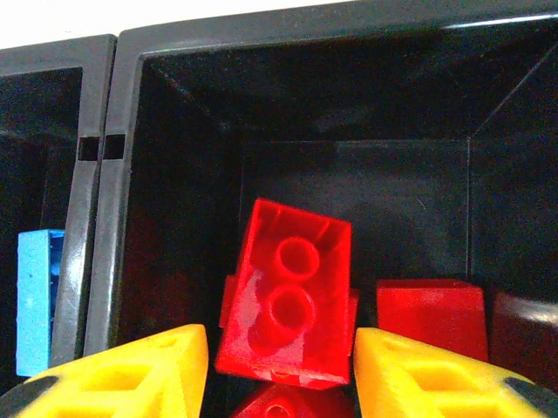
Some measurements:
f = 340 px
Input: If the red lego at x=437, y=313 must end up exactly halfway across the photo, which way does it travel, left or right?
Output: left
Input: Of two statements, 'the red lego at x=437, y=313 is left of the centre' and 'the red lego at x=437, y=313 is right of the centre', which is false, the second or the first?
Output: the first
